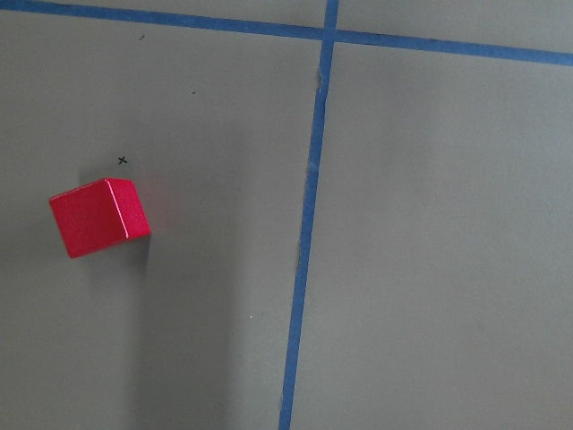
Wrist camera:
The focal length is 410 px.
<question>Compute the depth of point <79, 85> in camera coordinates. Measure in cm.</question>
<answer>approx. 35.9 cm</answer>
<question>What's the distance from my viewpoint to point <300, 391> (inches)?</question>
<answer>approx. 14.6 in</answer>
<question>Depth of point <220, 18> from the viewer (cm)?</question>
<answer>approx. 35.3 cm</answer>
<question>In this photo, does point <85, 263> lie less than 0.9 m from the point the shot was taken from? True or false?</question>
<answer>true</answer>
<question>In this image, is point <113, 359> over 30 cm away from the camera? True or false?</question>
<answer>true</answer>
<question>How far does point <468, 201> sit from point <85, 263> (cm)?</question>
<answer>approx. 34.2 cm</answer>
